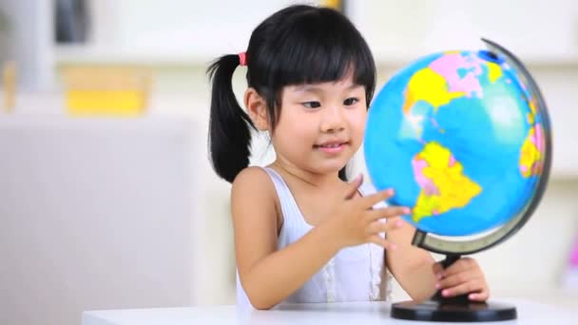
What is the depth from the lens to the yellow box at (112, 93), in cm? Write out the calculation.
Edge pixels: (61, 80), (152, 81)
Actual span across the line of sight ~ 19.0 cm
Apparent span = sqrt((152 - 61)**2 + (81 - 80)**2) = 91 px
Focal length ~ 2290 px
Distance from the camera = focal length * actual span / apparent span = 2290 * 19.0 / 91 = 478.1 cm
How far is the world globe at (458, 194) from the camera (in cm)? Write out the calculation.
Edge pixels: (481, 38), (481, 322)
Actual span across the line of sight ~ 30.2 cm
Apparent span = 322 - 38 = 284 px
Distance from the camera = focal length * actual span / apparent span = 2290 * 30.2 / 284 = 243.5 cm
